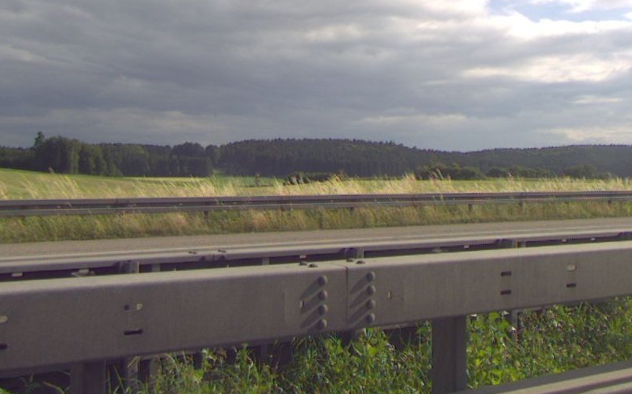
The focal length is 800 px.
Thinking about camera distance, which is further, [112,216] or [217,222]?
[217,222]

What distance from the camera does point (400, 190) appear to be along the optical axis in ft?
67.7

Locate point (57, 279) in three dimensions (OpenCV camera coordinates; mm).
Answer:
(-3283, 1013, 9986)

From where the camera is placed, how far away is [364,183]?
2007cm

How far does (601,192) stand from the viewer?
25.4 m

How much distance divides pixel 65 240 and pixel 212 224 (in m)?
3.97

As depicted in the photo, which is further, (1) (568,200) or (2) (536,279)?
(1) (568,200)

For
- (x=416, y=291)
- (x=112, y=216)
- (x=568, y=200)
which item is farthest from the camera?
(x=568, y=200)

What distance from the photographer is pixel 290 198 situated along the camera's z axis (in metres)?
18.6

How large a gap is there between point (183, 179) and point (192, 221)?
1.87m

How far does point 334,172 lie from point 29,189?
8287 mm

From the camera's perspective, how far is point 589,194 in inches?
1005

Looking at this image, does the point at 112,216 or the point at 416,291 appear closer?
the point at 416,291

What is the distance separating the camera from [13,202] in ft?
49.1

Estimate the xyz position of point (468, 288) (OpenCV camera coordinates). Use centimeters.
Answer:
(190, 109, 1026)

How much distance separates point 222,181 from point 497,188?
316 inches

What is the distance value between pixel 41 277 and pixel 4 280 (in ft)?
1.51

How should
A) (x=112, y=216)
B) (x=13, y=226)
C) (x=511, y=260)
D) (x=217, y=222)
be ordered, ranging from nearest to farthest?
(x=511, y=260) → (x=13, y=226) → (x=112, y=216) → (x=217, y=222)

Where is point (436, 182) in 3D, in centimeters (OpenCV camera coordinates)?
(316, -38, 2150)

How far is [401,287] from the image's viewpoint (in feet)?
32.6

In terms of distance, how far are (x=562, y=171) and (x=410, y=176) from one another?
6124mm

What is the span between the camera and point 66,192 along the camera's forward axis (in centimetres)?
1559

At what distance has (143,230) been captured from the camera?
1592 centimetres
